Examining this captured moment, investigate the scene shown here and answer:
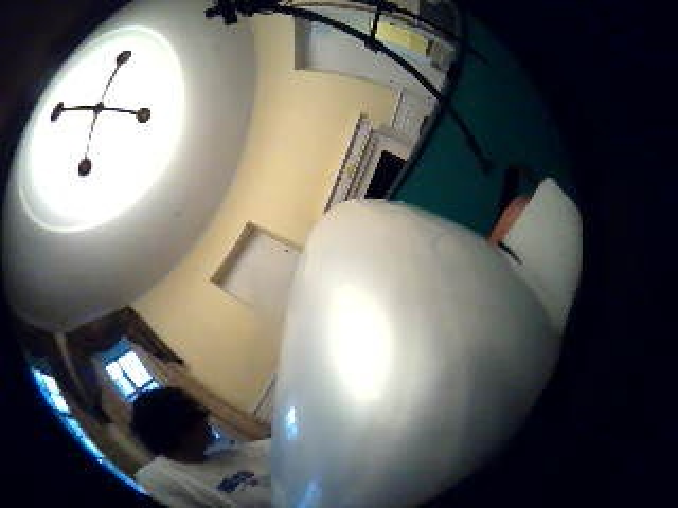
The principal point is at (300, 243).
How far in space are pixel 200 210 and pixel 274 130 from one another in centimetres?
237.6

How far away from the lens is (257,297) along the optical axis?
10.206 feet

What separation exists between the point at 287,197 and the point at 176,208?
7.545 feet

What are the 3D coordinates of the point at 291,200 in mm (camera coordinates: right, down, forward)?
(-196, -909, 3395)

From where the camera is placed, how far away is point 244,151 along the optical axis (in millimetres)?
3317

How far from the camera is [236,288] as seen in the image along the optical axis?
3.15 meters

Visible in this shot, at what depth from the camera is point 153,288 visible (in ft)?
8.15

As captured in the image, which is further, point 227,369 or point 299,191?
point 299,191

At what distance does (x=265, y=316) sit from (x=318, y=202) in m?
2.46

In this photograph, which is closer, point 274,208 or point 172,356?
point 172,356

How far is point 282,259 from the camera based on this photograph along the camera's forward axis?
11.695 feet

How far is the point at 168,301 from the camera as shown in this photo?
244.1 cm

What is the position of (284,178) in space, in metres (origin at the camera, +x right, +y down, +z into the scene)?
(-0.329, -1.353, 3.308)

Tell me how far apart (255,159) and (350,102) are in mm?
2332

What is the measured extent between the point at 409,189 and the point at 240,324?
300.8 cm

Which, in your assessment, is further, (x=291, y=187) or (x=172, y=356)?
(x=291, y=187)

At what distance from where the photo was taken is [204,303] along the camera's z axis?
2.65 meters

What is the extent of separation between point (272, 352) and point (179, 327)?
1.68 m

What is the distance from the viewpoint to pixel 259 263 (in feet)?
11.43

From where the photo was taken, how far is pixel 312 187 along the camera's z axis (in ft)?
10.65

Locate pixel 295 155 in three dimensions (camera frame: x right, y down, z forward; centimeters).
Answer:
(-10.5, -180.4, 313.0)
